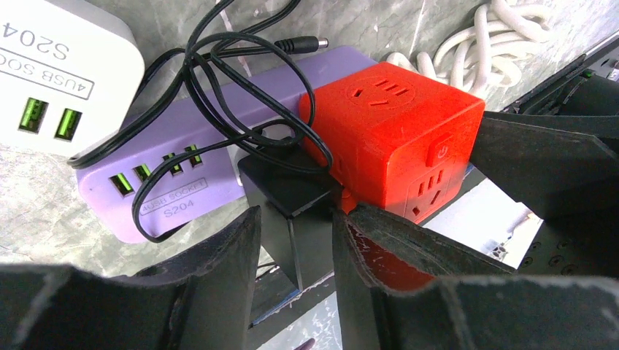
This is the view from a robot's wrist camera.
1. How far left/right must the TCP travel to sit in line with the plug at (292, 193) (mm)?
My estimate is 1 mm to the left.
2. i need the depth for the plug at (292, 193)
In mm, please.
Its depth is about 136 mm.
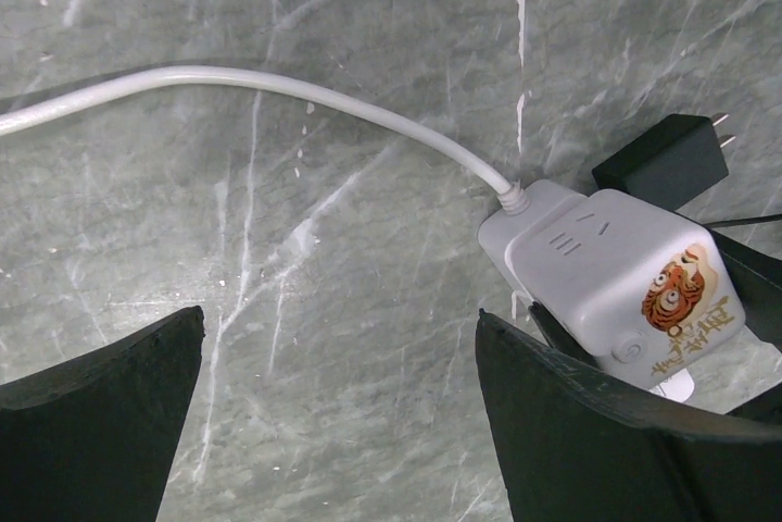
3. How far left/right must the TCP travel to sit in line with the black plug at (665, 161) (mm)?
My estimate is 150 mm to the right.
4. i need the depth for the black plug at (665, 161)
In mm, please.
Its depth is about 218 mm.
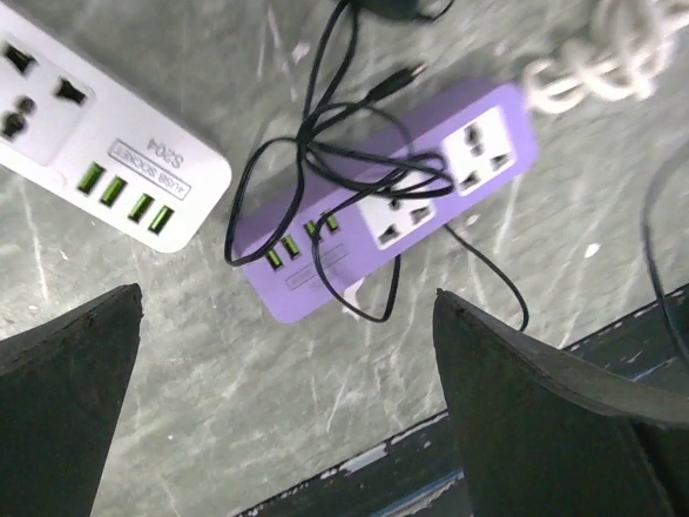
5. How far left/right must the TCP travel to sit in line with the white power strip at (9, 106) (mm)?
My estimate is 99 mm to the left.
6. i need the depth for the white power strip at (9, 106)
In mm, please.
Its depth is about 177 mm.
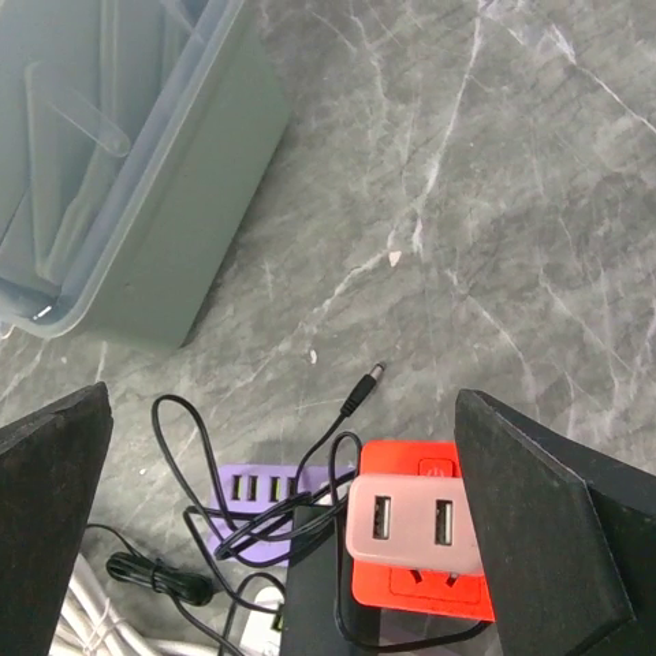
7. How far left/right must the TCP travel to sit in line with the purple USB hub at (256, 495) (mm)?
My estimate is 20 mm to the left.
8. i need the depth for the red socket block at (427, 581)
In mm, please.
Its depth is about 203 mm.
